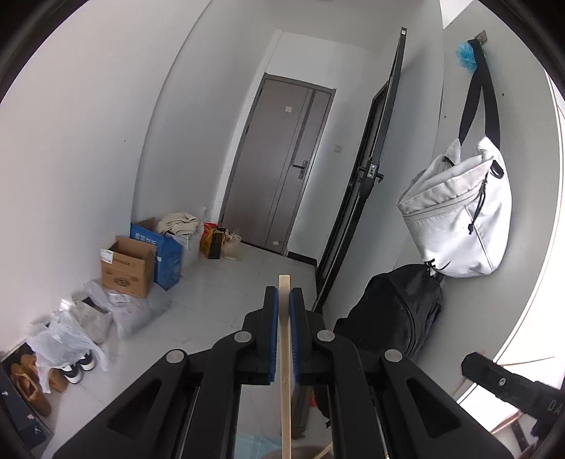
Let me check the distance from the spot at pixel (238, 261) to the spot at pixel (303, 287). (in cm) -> Measured point to point, the spot at pixel (238, 261) and the spot at pixel (303, 287) are 62.1cm apart.
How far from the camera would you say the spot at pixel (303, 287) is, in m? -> Looking through the camera, the spot at pixel (303, 287) is about 1.847m away.
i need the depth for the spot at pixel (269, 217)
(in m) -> From the lens, the spot at pixel (269, 217) is about 2.405m away.
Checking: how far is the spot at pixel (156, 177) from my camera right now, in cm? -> From the lens, the spot at pixel (156, 177) is about 116.0cm away.
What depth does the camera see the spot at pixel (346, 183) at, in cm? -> In this image, the depth of the spot at pixel (346, 183) is roughly 218.5cm.
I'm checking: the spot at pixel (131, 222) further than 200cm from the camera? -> No
